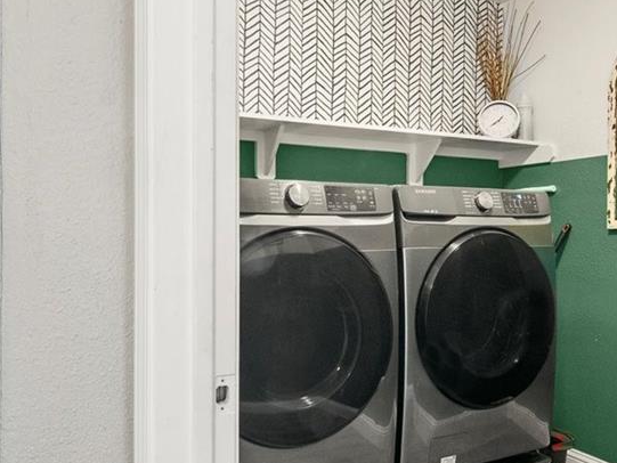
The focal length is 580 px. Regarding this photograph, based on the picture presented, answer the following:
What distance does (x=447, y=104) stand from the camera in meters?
3.18

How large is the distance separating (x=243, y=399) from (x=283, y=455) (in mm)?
213

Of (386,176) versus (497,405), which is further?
(386,176)

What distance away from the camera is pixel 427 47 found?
3.13m

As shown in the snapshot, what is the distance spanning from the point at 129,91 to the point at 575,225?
8.57ft

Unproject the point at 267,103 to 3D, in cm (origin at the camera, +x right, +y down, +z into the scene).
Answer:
(-19, -60, 274)

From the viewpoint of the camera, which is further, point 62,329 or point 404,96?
point 404,96

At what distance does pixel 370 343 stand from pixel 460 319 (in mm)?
357

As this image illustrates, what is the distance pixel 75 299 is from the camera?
2.34 feet

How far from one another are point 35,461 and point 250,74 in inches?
88.6

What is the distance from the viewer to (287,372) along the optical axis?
1653 millimetres

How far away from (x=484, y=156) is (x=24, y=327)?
9.50 ft

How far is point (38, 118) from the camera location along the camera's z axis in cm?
70

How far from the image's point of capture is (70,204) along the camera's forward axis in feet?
2.34

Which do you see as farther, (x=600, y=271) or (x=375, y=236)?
(x=600, y=271)

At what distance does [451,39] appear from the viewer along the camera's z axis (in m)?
3.21

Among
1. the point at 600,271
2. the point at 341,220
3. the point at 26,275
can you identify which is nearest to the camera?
the point at 26,275

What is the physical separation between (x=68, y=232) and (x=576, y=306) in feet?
8.80

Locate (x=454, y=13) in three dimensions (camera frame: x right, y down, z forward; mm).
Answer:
(810, -1204, 3229)

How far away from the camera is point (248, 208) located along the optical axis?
1619 millimetres

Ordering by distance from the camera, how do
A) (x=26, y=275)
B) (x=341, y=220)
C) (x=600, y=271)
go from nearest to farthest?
(x=26, y=275)
(x=341, y=220)
(x=600, y=271)

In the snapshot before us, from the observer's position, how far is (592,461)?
2.69 m

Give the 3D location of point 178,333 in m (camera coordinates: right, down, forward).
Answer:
(-0.16, 0.13, 0.72)
